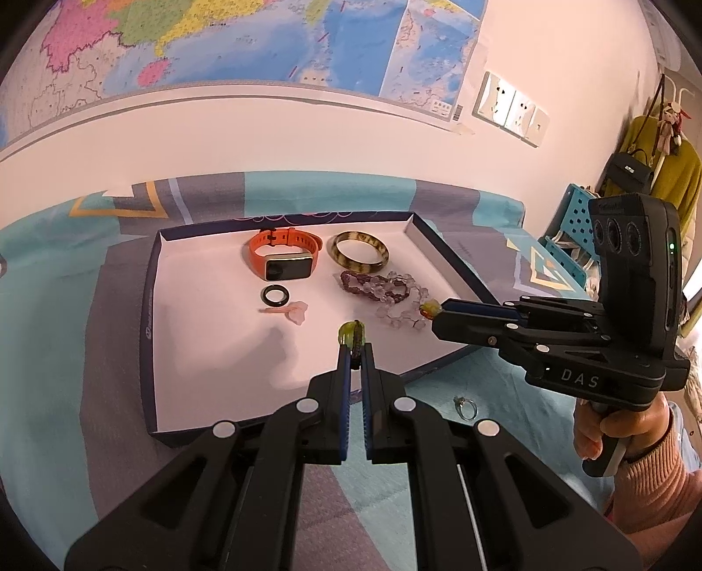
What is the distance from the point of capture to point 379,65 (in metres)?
0.255

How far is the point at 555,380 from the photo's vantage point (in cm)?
9.4

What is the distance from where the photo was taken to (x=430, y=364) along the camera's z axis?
0.178m

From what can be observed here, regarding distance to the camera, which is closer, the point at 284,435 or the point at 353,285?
the point at 284,435

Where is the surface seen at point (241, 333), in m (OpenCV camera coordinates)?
(-0.083, 0.037, 0.186)

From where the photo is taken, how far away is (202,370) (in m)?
0.156

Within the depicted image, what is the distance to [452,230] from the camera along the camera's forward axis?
381 mm

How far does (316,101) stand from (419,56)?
6.25 inches

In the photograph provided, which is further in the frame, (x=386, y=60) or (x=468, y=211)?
(x=468, y=211)

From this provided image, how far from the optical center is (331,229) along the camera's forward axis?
0.292 meters

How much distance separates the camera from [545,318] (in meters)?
0.150

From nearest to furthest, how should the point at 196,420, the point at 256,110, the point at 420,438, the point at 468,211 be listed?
the point at 420,438, the point at 196,420, the point at 256,110, the point at 468,211

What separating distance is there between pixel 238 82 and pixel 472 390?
380mm

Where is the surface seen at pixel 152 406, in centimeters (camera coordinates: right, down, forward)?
(-11.3, 6.9, 10.9)

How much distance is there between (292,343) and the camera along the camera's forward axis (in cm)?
19.3

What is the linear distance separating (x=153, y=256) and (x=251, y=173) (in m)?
0.159

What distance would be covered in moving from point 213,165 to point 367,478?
13.42 inches

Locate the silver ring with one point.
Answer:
(466,406)
